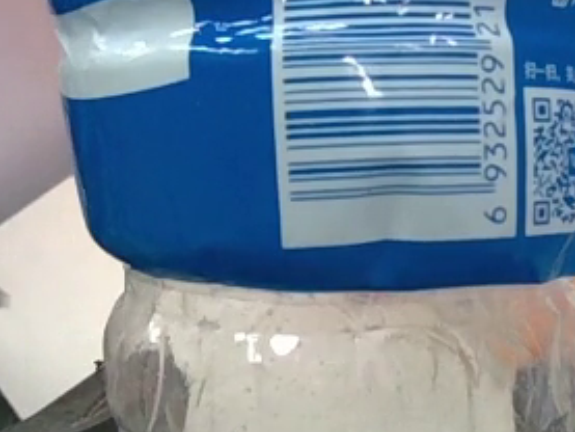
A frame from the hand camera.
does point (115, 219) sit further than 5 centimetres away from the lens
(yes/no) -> yes
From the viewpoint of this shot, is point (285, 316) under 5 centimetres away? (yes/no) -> no
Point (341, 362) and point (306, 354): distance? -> 0.4 centimetres
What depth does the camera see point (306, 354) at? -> 9.3 centimetres
